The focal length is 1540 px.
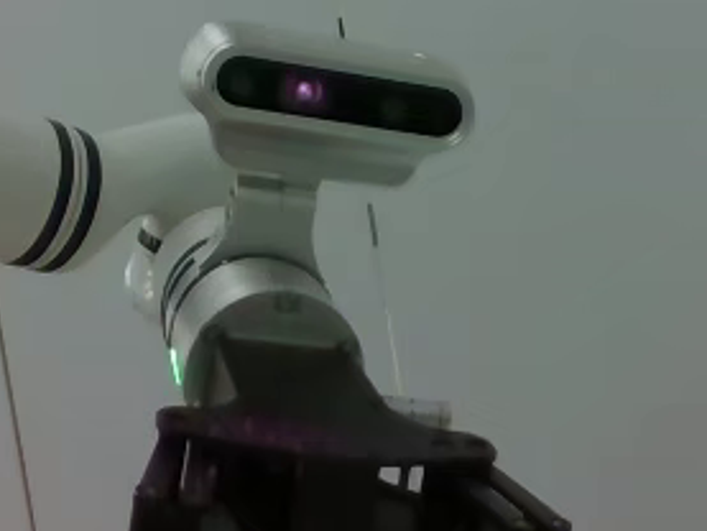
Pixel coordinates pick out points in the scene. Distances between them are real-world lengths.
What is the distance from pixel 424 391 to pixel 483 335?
75 millimetres

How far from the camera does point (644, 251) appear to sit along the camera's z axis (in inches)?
55.23

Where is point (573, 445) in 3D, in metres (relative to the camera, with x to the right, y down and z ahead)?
(0.203, 0.167, 1.433)

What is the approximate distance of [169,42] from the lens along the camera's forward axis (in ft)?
4.603

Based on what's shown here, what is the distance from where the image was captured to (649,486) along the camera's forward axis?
1433mm

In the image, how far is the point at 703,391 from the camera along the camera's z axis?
1.416 meters

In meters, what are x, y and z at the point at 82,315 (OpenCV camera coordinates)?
(-0.253, 0.046, 1.460)

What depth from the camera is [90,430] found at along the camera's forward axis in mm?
1476

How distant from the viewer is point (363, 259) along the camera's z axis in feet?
4.649

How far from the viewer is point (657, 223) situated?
1398mm

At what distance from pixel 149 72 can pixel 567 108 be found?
1.255 feet

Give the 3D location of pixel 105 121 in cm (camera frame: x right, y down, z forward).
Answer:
(-22.6, -13.2, 141.6)

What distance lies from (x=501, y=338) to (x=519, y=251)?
0.082m

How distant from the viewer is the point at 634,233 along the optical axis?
140.1 cm

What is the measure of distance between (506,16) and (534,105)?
0.085 meters

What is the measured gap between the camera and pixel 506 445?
56.53 inches

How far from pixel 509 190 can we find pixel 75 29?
421mm
